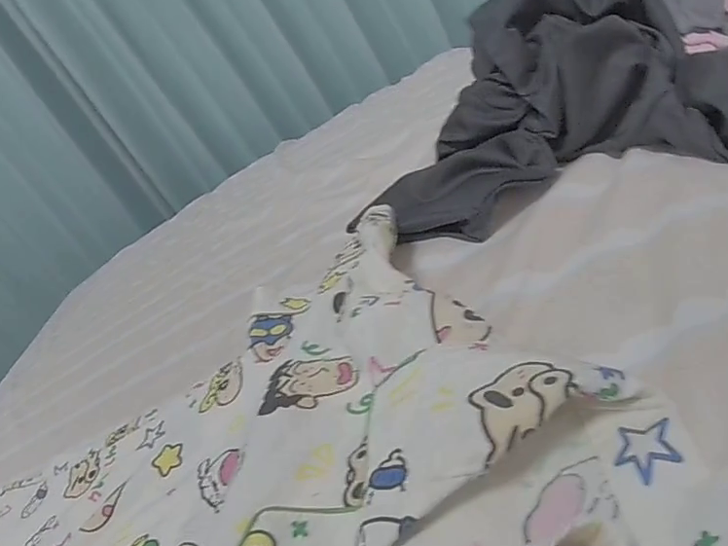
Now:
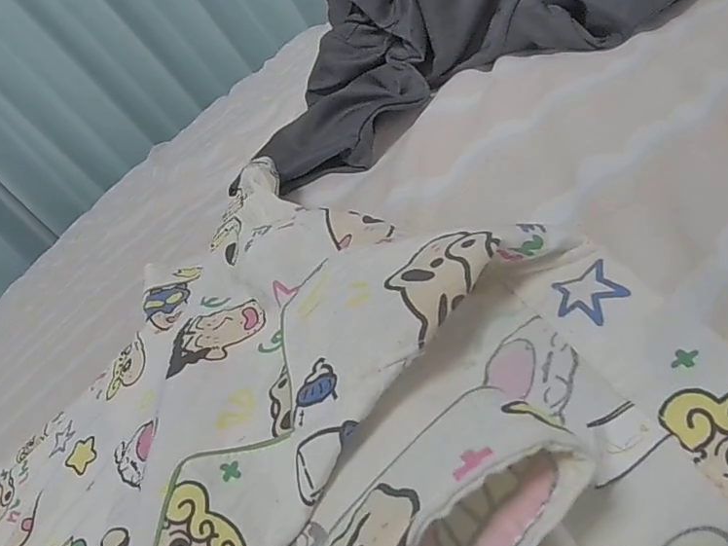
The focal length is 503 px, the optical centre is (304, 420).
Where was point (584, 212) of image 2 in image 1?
[668, 359]
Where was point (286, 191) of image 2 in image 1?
[400, 249]
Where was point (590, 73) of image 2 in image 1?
[714, 191]
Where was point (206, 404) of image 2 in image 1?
[290, 452]
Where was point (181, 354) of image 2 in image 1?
[276, 395]
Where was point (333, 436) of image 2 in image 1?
[393, 525]
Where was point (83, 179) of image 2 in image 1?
[208, 160]
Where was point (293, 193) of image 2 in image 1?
[406, 251]
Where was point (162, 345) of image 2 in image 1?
[259, 375]
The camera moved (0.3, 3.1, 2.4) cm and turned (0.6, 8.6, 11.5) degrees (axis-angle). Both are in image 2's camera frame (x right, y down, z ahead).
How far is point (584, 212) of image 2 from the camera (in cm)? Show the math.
Same point in image 1: (668, 359)
Lens distortion: too large to triangulate
Estimated depth ≈ 16.9 cm
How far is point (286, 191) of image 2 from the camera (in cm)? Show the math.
Same point in image 1: (400, 249)
Lens distortion: too large to triangulate
Estimated depth ≈ 34.7 cm
